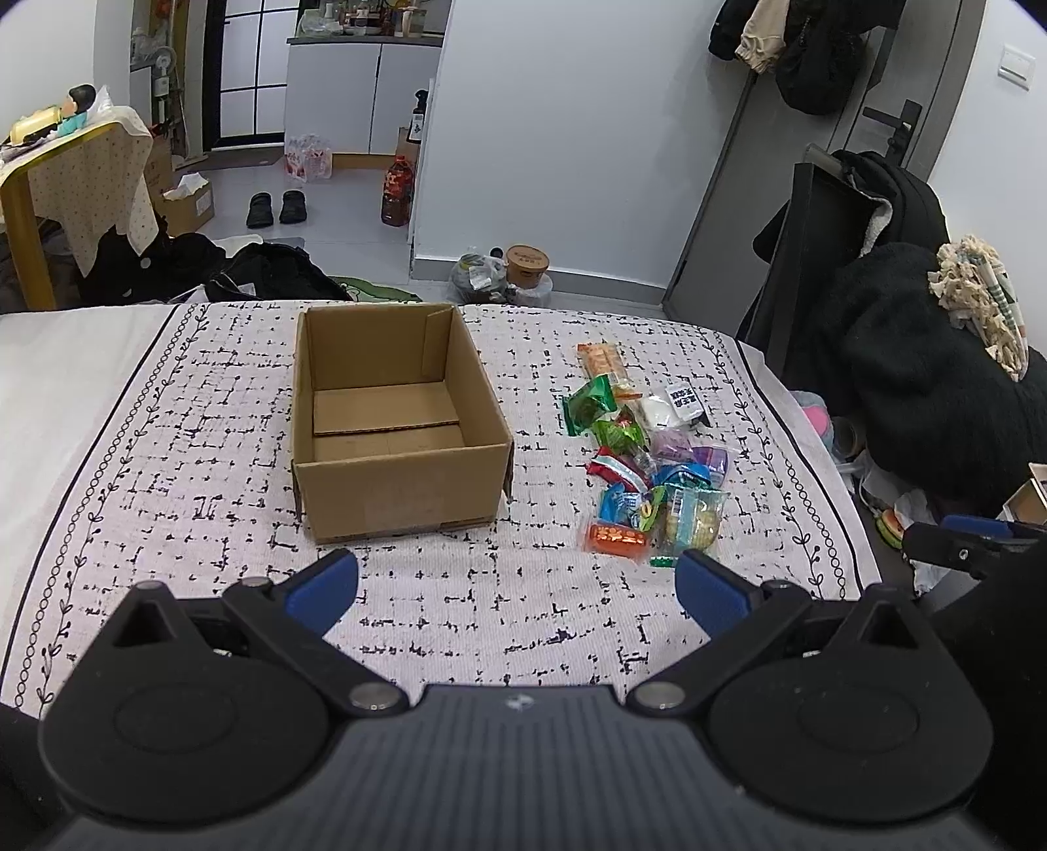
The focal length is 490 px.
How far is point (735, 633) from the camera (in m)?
0.073
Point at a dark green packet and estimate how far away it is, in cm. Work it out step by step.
Pixel: (594, 400)
Edges: (564, 419), (612, 391)
Apparent size = √((612 - 564)² + (419 - 391)²) = 56 px
Physical size ≈ 5.6 cm
Distance from the camera = focal length · physical size / apparent size = 490 · 5.6 / 56 = 49.0 cm
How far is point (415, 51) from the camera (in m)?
1.788
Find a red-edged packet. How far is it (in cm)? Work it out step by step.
Pixel: (616, 470)
Edges: (593, 457), (644, 492)
Apparent size = √((644 - 593)² + (492 - 457)²) = 62 px
Physical size ≈ 5.9 cm
Distance from the camera = focal length · physical size / apparent size = 490 · 5.9 / 62 = 46.6 cm
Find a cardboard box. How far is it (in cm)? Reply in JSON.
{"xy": [401, 438], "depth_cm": 44.7}
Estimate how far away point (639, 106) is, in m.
1.174
